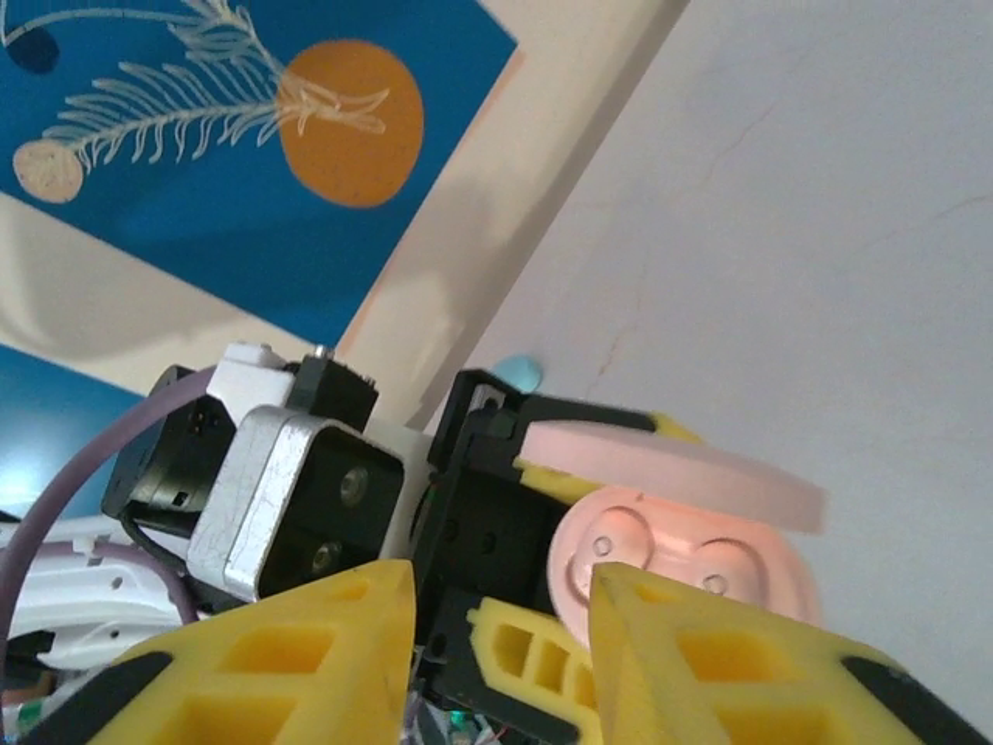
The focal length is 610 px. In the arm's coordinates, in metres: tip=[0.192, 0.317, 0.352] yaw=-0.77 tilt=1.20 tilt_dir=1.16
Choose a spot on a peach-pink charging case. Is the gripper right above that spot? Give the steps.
Peach-pink charging case: pixel (691, 531)
Where the gripper would land: (970, 729)
Error right in the image: about 0.011 m (measured parallel to the ground, though from here the point appears left of the landing spot)
Error up in the image: about 0.019 m
Image right, in the arm's axes = (cos(yaw), sin(yaw)) = (cos(-0.77), sin(-0.77)) = (0.718, -0.696)
Image up, in the arm's axes = (-sin(yaw), cos(yaw)) = (0.696, 0.718)
Move = error right * image right + error up * image up = 0.011 * (0.718, -0.696) + 0.019 * (0.696, 0.718) = (0.021, 0.006) m
New position = tip + move = (0.192, 0.317) + (0.021, 0.006) = (0.213, 0.323) m
Length of the move = sqrt(0.021^2 + 0.006^2) = 0.022 m
Lined up (within 0.02 m)? 0.022 >= 0.02, so no
